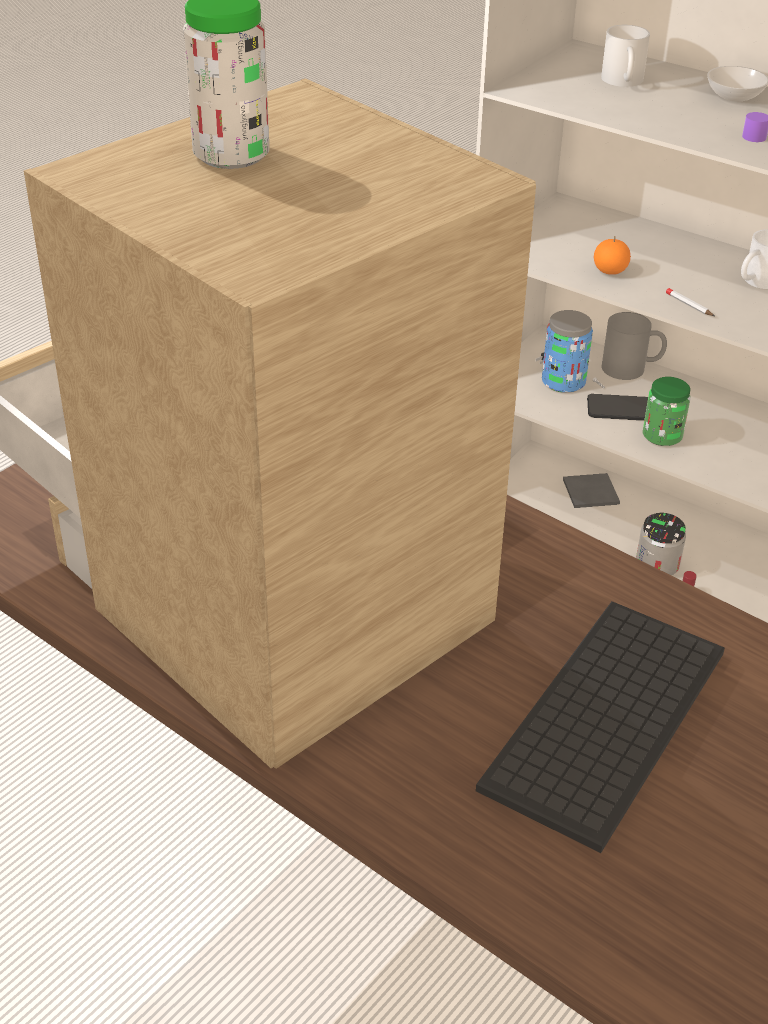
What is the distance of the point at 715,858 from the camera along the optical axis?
1214mm

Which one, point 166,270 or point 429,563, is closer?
point 166,270

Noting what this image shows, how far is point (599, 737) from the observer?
130.1 centimetres

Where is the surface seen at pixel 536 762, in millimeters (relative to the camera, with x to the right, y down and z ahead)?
(145, 238, 1276)

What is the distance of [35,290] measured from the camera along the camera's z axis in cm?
352.9

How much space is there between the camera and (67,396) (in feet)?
4.155

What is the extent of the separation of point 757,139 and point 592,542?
2.985 feet

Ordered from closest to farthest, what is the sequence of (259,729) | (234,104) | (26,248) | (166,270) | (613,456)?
(166,270), (234,104), (259,729), (613,456), (26,248)

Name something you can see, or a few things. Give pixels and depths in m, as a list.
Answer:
- jar (227, 82): 1.089 m

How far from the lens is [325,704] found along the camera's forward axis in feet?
4.242

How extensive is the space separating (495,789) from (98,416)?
1.657ft

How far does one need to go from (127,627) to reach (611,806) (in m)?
0.530

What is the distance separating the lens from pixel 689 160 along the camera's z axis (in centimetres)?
245.5

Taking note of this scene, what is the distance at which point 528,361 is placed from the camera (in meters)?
2.731

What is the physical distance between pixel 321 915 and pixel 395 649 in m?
0.892

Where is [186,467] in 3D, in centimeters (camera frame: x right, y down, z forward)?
(-16.8, -3.8, 114.5)

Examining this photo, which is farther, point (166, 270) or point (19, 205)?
point (19, 205)

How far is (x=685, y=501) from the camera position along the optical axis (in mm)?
2872
